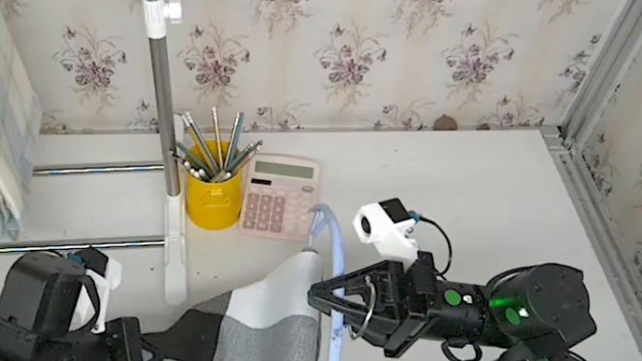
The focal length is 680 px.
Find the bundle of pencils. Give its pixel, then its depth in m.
(215, 156), 1.069 m
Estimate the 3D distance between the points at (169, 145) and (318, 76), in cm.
34.8
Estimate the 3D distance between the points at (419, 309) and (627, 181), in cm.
75.4
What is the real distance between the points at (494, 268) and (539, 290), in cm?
5.2
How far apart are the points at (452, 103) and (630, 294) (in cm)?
42.8
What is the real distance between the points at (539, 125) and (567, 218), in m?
0.23
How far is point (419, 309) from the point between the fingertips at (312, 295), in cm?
9.6
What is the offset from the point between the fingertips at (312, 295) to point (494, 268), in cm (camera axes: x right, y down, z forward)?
15.8, -2.7, -2.0
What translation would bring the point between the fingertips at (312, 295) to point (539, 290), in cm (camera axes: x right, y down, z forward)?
17.7, -1.3, -6.6
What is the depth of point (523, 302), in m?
0.56
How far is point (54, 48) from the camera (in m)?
1.15
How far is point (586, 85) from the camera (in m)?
1.20
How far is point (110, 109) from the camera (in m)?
1.24
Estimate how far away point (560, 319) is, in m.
0.55
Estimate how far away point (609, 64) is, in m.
1.14
